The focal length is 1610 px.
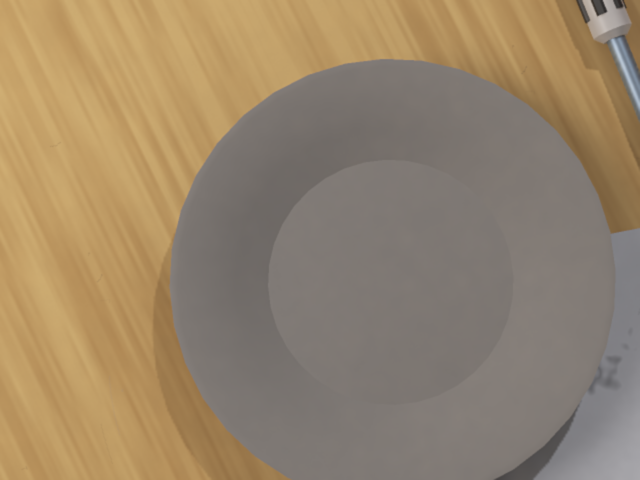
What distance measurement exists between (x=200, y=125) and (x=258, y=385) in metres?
0.108

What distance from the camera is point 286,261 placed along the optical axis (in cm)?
63.6

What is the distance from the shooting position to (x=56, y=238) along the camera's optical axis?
641 mm

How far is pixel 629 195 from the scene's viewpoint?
0.643 m

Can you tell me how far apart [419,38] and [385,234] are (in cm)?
8.1

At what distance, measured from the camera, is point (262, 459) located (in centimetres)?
61.2

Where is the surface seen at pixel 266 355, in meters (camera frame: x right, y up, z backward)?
(-0.021, -0.045, -0.629)

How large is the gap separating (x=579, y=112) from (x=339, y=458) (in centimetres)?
16.9

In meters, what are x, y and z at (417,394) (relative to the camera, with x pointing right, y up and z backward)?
(0.038, -0.061, -0.631)

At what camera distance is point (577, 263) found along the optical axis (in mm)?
624

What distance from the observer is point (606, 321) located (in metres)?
0.617

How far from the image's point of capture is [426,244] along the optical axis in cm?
63.6

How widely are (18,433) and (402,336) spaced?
156 millimetres

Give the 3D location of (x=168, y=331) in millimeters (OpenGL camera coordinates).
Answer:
(-60, -36, -638)

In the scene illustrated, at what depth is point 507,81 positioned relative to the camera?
2.122ft

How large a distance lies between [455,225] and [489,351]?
5.2 centimetres

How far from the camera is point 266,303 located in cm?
63.4

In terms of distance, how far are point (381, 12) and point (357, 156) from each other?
0.199 ft
